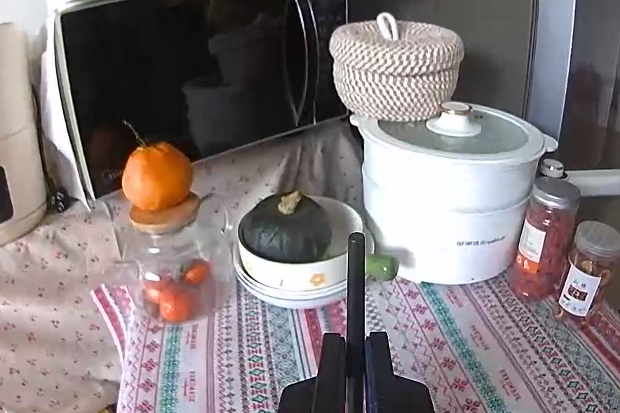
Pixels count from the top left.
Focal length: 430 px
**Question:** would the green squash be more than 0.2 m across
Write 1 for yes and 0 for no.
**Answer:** 0

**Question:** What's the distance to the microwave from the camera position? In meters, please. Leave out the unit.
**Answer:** 0.542

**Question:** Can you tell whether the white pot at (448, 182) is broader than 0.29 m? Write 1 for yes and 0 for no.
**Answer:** 0

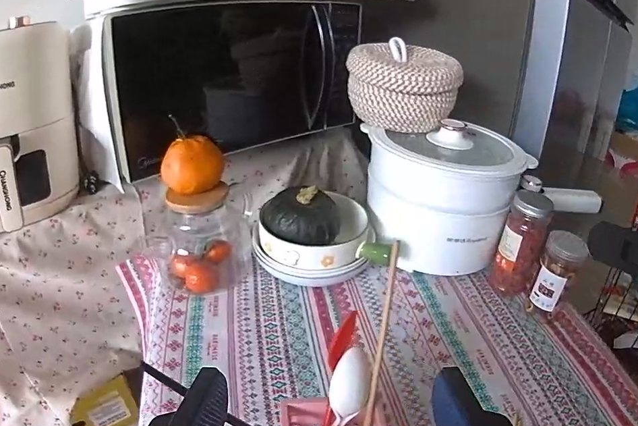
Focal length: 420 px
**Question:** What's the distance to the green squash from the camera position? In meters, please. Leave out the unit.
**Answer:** 0.539

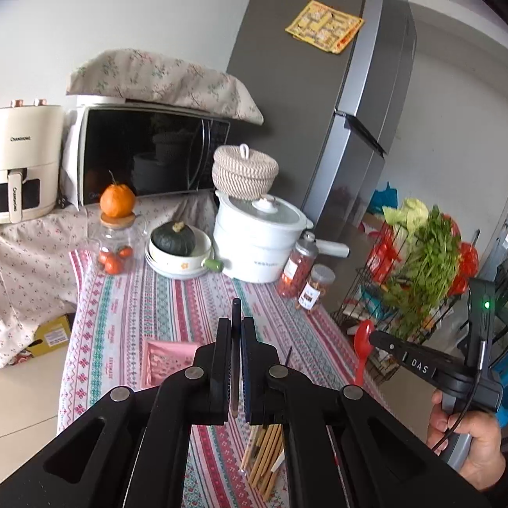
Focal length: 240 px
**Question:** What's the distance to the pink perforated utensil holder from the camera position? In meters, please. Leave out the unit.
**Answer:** 0.323

